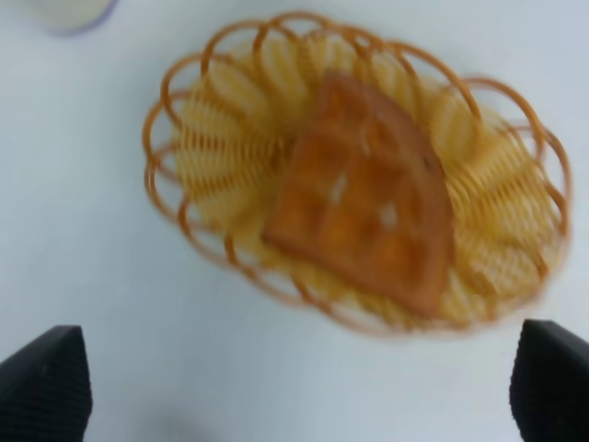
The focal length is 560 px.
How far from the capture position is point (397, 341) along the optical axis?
0.871 ft

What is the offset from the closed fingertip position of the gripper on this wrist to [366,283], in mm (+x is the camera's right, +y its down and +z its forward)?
(24, -6, 94)

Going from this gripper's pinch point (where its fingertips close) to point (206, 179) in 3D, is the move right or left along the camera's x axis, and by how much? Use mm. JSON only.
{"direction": "left", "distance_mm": 45}

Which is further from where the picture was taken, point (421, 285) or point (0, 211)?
point (0, 211)

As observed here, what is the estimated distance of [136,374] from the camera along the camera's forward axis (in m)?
0.287

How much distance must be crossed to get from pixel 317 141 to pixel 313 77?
5.4 cm

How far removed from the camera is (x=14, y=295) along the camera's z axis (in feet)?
0.991

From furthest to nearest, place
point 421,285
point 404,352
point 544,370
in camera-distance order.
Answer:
point 404,352 → point 421,285 → point 544,370

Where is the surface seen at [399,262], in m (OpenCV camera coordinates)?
(0.040, 0.016, 0.215)

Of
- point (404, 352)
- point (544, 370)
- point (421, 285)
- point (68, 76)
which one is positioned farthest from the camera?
point (68, 76)

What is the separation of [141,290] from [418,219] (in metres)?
0.149

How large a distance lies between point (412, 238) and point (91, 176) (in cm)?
17.6

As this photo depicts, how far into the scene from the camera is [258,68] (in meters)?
0.276

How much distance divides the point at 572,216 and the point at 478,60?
0.084 metres

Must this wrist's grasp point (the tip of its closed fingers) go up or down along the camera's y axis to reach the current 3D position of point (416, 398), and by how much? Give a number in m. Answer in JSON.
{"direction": "down", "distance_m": 0.052}

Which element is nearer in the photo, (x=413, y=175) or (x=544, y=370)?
(x=544, y=370)

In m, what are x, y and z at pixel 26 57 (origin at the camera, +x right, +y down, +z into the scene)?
(-0.148, -0.090, 0.310)

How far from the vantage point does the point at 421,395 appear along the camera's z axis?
10.33 inches

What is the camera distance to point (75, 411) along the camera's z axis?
10.9 centimetres

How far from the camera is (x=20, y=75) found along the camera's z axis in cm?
31.0

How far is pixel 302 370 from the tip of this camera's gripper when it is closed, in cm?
15.7

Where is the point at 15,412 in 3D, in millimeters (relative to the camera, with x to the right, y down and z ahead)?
(-44, 30, 88)

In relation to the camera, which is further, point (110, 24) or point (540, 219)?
point (110, 24)

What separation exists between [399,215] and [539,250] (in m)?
0.055

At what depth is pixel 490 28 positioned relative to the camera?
0.265m

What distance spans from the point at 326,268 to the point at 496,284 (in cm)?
6.8

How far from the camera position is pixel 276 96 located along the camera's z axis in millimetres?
277
